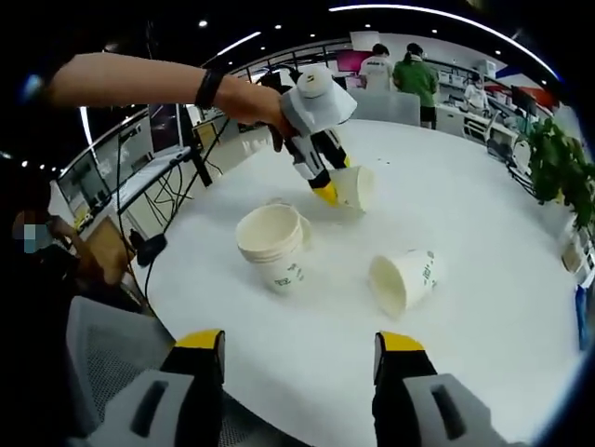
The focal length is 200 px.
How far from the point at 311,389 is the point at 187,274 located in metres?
0.287

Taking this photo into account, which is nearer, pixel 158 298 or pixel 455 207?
pixel 158 298

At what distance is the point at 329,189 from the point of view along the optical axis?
0.285 meters

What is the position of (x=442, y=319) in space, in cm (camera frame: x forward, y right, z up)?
(18.0, 18.2, -10.3)

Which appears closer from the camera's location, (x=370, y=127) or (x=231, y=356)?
(x=231, y=356)

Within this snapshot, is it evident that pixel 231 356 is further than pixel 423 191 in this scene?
No

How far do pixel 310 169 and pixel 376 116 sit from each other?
927mm

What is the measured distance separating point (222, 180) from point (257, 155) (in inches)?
7.26

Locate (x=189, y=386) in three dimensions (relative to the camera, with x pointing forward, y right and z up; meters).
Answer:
(0.049, -0.042, -0.057)

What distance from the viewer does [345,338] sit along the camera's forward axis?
7.89 inches

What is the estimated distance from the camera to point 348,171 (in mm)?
280

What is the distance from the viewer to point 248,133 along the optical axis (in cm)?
439.0

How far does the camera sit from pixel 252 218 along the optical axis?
23.4 cm

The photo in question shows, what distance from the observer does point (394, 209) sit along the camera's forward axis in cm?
33.8

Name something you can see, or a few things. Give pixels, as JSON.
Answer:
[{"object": "grey chair", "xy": [98, 358]}, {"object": "round white table", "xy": [483, 223]}]

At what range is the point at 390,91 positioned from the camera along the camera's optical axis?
74.1cm

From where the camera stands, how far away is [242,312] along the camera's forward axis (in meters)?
0.248

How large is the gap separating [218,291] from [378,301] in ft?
0.769
